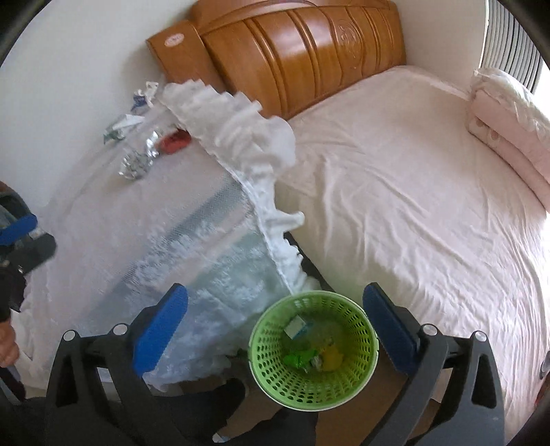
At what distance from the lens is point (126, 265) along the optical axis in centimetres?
19.9

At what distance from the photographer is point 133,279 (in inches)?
7.90

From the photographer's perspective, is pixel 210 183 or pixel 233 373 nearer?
pixel 210 183

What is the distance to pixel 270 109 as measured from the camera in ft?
2.155

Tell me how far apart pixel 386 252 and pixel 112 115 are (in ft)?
2.892

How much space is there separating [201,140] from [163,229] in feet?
0.435

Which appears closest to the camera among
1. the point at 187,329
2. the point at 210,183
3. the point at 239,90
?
the point at 210,183

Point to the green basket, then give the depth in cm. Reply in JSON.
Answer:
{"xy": [315, 395], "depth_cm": 35.8}

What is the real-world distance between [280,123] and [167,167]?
0.529 ft

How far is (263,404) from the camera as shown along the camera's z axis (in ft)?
2.299

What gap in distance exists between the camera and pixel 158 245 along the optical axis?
20.8 centimetres

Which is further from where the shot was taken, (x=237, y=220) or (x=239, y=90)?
(x=239, y=90)

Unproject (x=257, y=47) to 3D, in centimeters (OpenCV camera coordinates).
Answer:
(-5.2, -55.4, 48.3)

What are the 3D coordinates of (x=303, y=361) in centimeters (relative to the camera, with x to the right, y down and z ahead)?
(8.1, 37.5, 49.8)

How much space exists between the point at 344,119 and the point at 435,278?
60.4cm

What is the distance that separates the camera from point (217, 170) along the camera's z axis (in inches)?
9.02

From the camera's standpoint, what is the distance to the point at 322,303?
1.524 feet

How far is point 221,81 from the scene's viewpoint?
0.523 meters
